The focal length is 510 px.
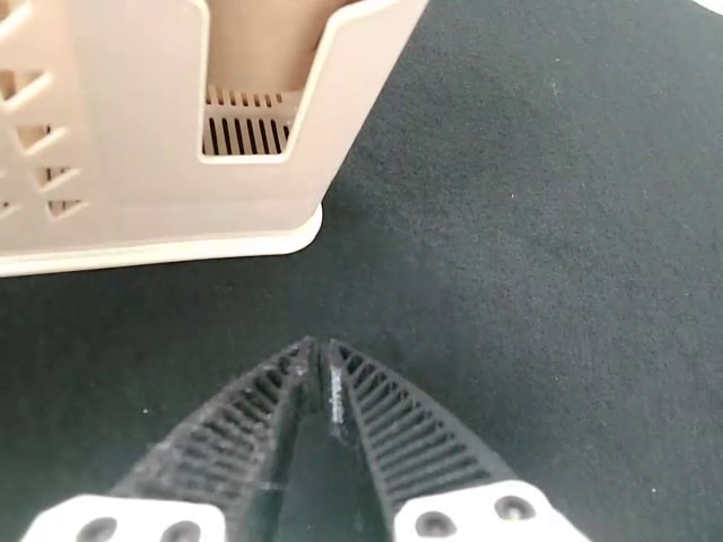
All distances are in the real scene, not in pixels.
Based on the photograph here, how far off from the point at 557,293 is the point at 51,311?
179 millimetres

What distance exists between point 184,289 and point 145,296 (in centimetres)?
1.2

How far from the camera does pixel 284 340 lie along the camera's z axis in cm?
16.8

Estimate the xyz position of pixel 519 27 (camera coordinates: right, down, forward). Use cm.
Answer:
(8.2, -11.7, 25.6)

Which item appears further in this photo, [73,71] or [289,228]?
[289,228]

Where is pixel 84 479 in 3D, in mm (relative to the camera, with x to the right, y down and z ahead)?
(-74, 59, 140)

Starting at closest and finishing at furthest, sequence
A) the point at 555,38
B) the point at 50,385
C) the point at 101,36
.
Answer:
the point at 101,36, the point at 50,385, the point at 555,38

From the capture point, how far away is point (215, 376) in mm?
159

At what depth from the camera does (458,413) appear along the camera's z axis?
177 millimetres

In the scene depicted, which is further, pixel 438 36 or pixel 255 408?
pixel 438 36

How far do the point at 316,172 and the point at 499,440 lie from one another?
0.112 m

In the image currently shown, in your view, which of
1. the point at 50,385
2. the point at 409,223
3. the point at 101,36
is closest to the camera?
the point at 101,36

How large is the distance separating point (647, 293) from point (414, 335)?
0.110 meters

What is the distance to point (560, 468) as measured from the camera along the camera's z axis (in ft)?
0.597

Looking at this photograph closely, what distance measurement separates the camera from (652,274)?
0.730ft

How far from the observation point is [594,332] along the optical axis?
204 millimetres

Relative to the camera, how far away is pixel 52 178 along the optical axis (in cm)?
12.2

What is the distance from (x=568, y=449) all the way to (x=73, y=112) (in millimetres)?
184

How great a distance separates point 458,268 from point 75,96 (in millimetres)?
139

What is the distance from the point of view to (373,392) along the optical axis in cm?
10.8

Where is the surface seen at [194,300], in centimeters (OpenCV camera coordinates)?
(-5.1, 1.2, 16.5)

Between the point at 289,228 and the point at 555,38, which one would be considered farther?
the point at 555,38

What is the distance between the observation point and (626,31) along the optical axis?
28.1 centimetres
